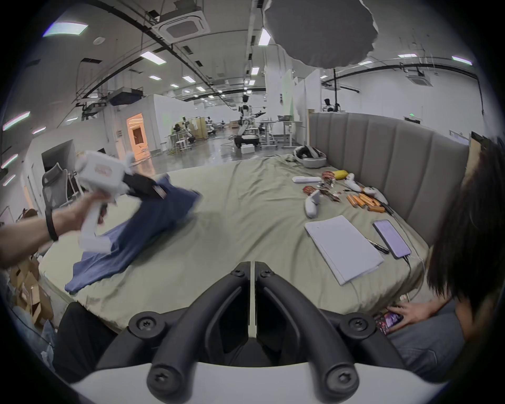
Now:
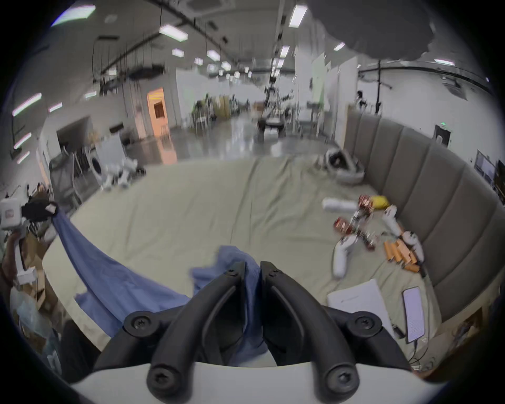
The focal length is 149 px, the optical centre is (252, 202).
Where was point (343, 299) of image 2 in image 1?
[318, 227]
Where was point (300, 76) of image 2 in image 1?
[270, 92]
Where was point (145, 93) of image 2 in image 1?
[124, 119]
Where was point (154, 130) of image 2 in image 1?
[135, 154]
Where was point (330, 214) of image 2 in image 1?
[299, 185]
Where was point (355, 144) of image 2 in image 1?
[316, 139]
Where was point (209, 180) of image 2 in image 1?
[200, 178]
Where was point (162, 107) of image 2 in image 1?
[141, 133]
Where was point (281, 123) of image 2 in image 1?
[256, 137]
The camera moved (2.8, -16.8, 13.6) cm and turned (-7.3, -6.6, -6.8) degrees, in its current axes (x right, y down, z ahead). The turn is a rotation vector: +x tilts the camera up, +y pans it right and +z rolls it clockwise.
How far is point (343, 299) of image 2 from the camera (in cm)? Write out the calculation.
Match in image 1: (318, 227)
Lens distortion: too large to triangulate
Depth ≈ 24.8 cm
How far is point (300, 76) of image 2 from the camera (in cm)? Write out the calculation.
Match in image 1: (270, 92)
Lens distortion: too large to triangulate
Depth ≈ 379.6 cm
